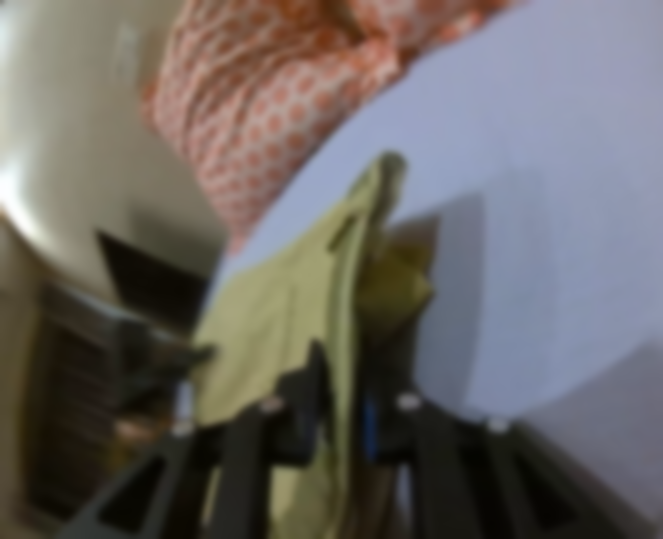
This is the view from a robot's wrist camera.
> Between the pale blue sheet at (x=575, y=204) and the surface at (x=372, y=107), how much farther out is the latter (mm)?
Around 206mm.
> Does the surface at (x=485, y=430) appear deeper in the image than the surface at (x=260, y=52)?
No.
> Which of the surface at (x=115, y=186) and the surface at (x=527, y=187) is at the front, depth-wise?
The surface at (x=527, y=187).
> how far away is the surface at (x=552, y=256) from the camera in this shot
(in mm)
Around 78mm.
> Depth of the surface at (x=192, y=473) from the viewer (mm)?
Around 51mm.
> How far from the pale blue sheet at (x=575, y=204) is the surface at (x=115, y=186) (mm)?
Around 1154mm.
